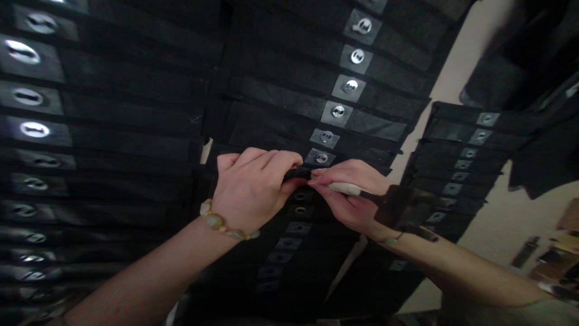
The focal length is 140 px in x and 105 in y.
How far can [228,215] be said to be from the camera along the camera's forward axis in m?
0.136

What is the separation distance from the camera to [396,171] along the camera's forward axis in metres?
0.243

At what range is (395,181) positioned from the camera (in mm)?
250

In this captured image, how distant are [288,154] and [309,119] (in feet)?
0.257

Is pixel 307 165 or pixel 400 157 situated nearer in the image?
pixel 307 165

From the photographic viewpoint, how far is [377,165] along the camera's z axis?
0.748 ft

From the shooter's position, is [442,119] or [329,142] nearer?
[329,142]

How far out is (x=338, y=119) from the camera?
0.624 feet

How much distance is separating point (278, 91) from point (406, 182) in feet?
0.930

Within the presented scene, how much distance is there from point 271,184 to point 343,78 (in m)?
0.188

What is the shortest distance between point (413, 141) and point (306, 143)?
186 mm

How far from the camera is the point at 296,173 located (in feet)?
0.658

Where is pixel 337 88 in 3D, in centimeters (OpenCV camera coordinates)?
(6.8, -12.3, 17.8)

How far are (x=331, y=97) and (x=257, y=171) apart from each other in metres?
0.151

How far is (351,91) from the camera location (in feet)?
0.597

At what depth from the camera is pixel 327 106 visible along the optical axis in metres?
0.180

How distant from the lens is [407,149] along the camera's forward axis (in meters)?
0.237

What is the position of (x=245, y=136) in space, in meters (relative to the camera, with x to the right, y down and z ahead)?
(-0.045, -0.043, 0.175)

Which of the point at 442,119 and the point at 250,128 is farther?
the point at 442,119

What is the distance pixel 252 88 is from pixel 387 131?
0.670ft

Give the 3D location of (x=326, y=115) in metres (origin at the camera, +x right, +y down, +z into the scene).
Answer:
(0.056, -0.082, 0.184)
